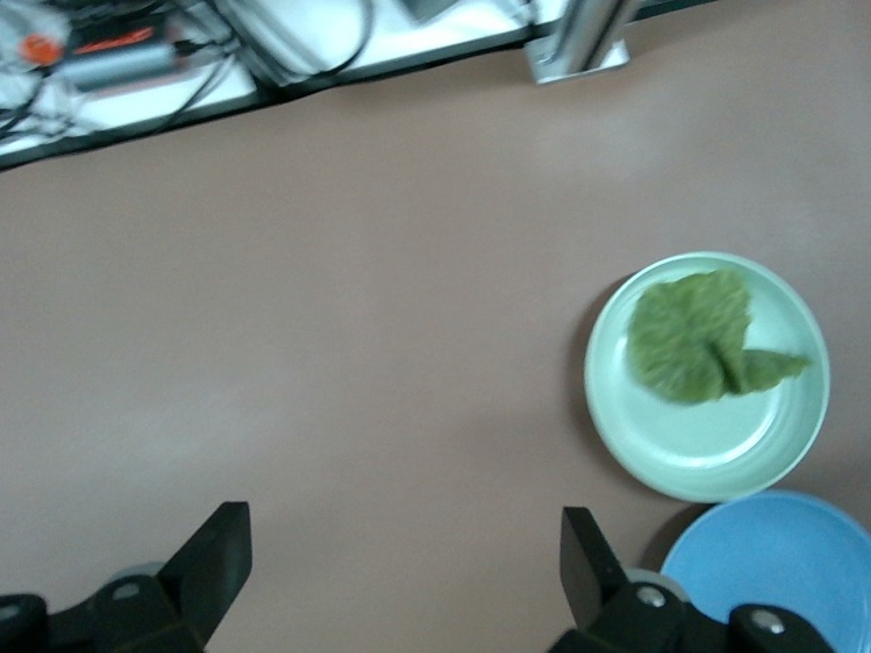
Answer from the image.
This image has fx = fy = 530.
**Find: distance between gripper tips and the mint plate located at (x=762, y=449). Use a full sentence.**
The mint plate located at (x=762, y=449) lies roughly 0.385 m from the fingertips.

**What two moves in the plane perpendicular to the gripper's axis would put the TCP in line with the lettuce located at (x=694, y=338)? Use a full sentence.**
In the gripper's frame, pointing the fingers straight at the lettuce located at (x=694, y=338) calls for a shift of 0.221 m right and 0.034 m up.

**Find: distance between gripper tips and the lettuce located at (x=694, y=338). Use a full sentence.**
The lettuce located at (x=694, y=338) lies roughly 0.355 m from the fingertips.

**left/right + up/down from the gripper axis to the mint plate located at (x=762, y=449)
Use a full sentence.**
In the end effector's frame, pointing the fingers straight at the mint plate located at (x=762, y=449) calls for a shift of 0.276 m right and 0.057 m down.

